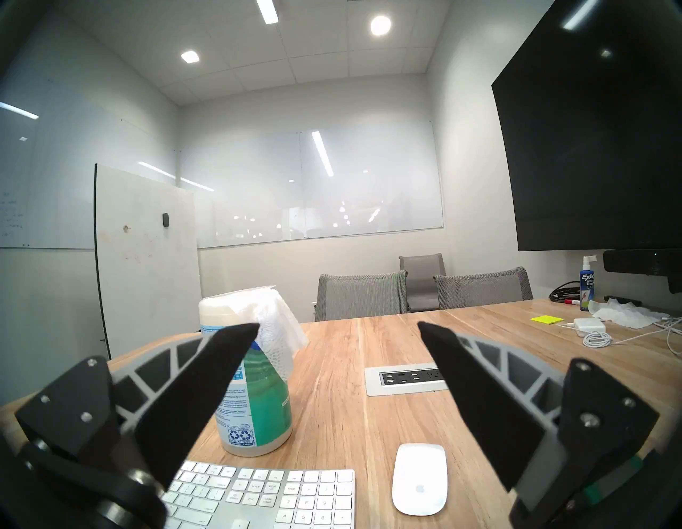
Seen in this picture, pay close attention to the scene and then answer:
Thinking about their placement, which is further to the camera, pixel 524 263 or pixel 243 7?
pixel 243 7

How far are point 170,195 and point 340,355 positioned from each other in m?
2.46

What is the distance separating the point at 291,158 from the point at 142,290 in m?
1.97

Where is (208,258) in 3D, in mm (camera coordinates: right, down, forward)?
(-1500, -2, 2919)

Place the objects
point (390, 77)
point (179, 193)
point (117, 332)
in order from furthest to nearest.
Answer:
point (390, 77)
point (179, 193)
point (117, 332)

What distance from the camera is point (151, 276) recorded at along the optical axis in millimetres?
2049

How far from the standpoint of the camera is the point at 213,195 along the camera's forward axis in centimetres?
292.0

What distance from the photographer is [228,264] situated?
2901 millimetres

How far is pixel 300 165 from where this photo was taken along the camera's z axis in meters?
2.84

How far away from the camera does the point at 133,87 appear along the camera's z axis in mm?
2111

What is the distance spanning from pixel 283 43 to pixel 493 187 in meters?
2.25

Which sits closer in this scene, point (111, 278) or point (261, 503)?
point (261, 503)

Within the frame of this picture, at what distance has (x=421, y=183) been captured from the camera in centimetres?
272.4

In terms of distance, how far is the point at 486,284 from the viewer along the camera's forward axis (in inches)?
43.90

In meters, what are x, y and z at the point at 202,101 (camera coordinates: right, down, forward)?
(-1.674, -1.943, 2.933)

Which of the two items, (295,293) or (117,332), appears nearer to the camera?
(117,332)

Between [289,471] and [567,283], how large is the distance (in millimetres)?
1296

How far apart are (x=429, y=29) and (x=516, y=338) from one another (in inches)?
108.50

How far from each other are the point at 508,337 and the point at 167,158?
3.46 m

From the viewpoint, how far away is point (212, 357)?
82 mm

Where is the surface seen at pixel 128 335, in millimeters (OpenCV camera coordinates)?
(-1586, 583, 1741)

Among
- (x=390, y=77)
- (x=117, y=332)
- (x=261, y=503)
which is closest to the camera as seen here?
(x=261, y=503)

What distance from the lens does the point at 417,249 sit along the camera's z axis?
8.946ft
